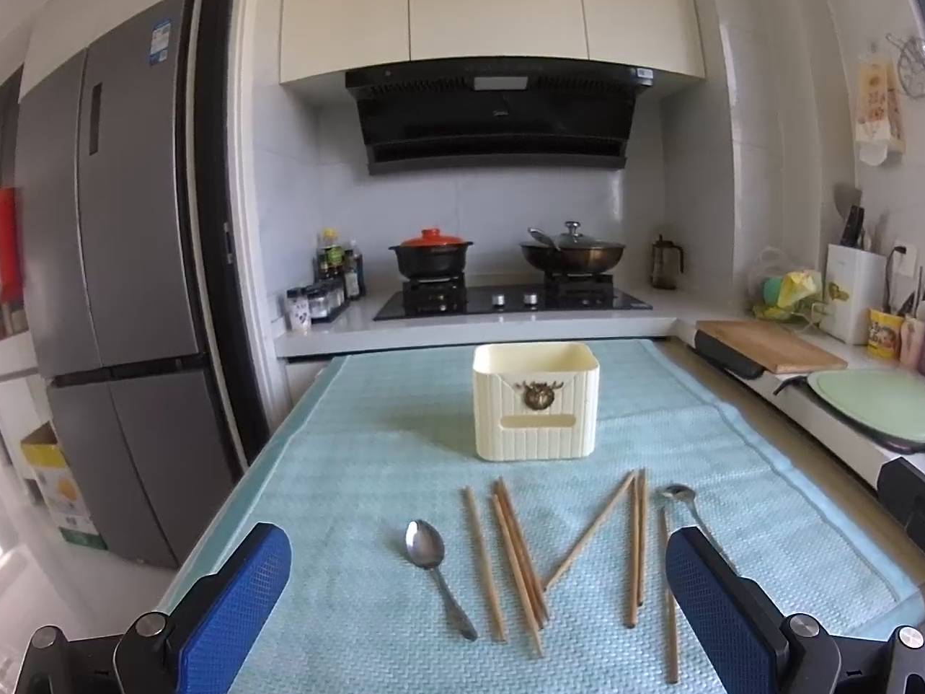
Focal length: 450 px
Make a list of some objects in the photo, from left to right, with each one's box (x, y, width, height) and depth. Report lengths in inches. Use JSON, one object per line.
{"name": "black range hood", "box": [345, 57, 308, 115], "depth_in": 46.9}
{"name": "black gas stove", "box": [374, 274, 278, 46], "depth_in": 50.2}
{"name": "black pot", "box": [390, 241, 82, 39], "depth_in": 49.2}
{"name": "metal spoon", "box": [405, 519, 73, 122], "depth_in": 16.8}
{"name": "cream plastic container", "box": [473, 342, 127, 119], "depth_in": 21.9}
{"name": "black pot", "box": [521, 242, 104, 33], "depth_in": 47.3}
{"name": "metal spoon", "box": [658, 483, 78, 88], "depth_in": 19.3}
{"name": "wooden cutting board", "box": [696, 320, 151, 54], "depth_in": 28.8}

